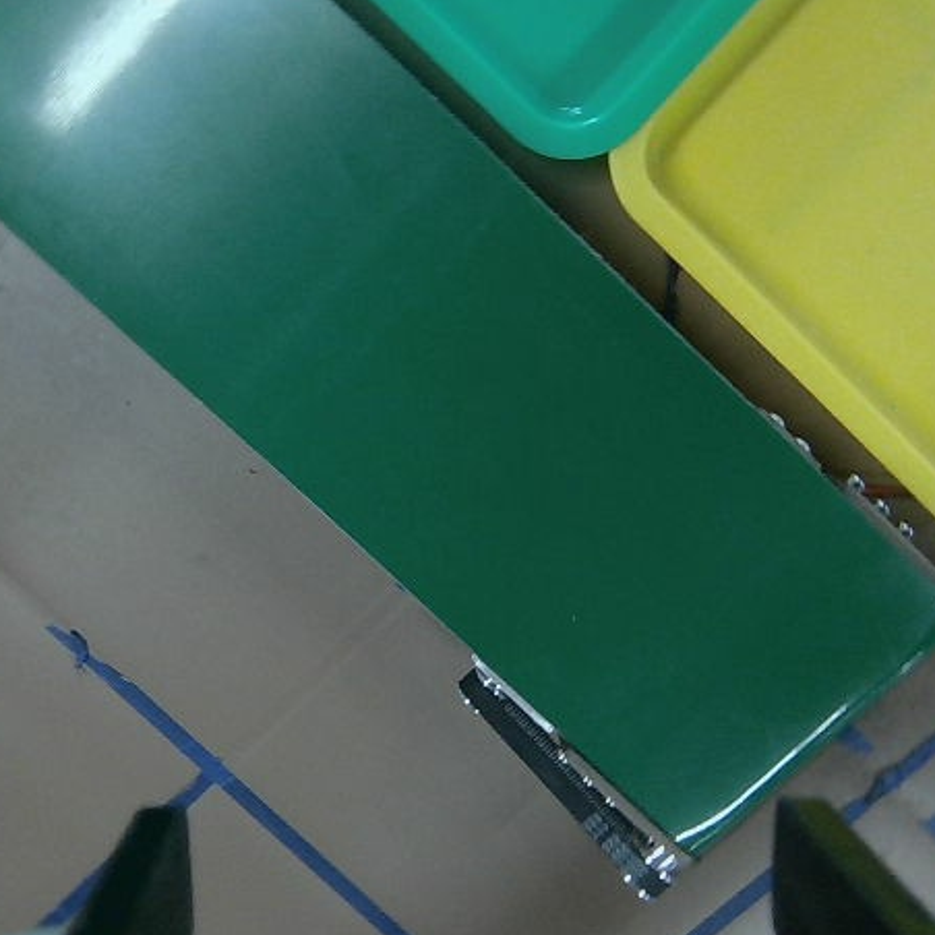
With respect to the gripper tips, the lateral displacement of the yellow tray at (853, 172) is 18.3 cm to the right.
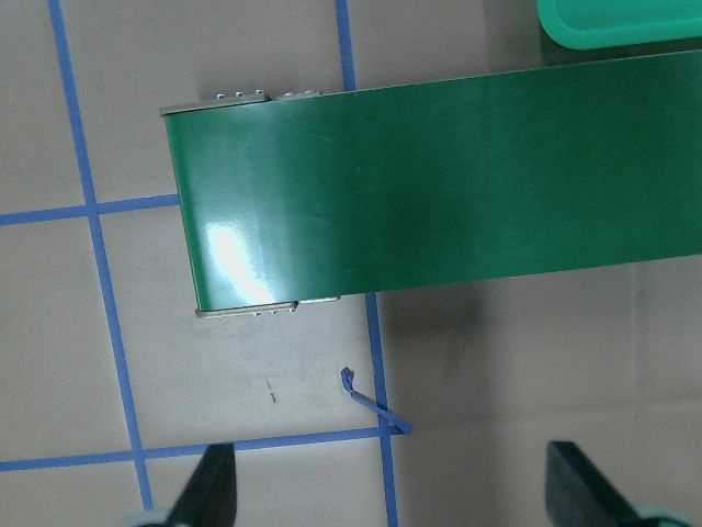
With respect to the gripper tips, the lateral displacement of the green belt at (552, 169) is 13.3 cm to the right.
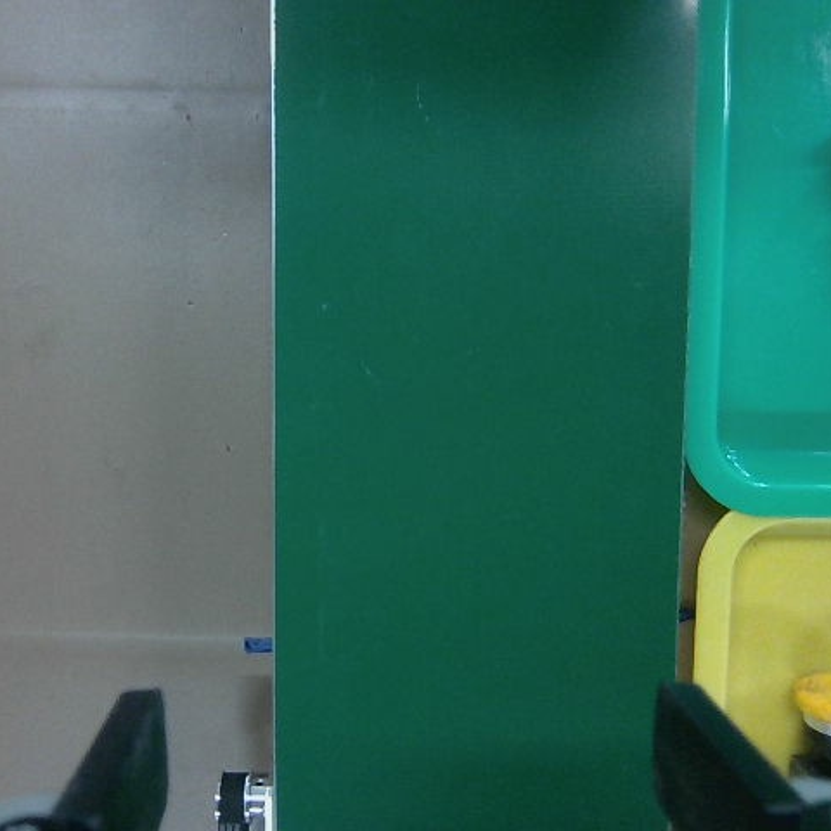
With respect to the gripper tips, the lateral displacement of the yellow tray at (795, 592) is 19.1 cm to the right.
